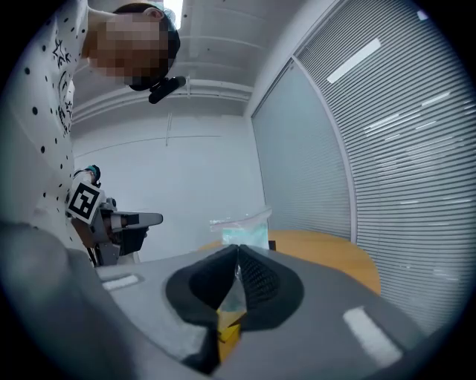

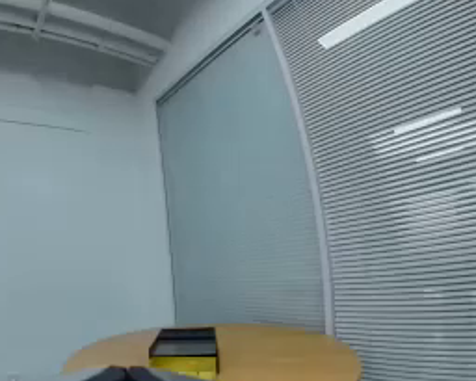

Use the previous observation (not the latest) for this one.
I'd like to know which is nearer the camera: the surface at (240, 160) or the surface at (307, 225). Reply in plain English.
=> The surface at (307, 225) is nearer the lens.
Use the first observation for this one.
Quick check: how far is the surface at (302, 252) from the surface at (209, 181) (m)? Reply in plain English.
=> Just about 1.51m.
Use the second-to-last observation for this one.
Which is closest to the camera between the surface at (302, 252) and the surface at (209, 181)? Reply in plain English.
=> The surface at (302, 252), it seems.
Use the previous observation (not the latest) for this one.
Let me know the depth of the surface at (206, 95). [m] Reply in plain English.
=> Somewhere near 1.53m.
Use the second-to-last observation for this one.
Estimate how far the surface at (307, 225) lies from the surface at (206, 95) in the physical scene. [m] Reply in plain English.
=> I get 2.34m.
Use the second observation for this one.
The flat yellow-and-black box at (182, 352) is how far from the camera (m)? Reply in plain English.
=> It's roughly 0.76m from the lens.
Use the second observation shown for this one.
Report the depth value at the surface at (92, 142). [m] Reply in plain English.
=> 2.09m from the camera.
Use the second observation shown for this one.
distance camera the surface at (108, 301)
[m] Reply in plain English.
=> 1.79m.
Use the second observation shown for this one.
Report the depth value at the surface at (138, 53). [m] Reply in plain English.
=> It's roughly 2.26m from the lens.
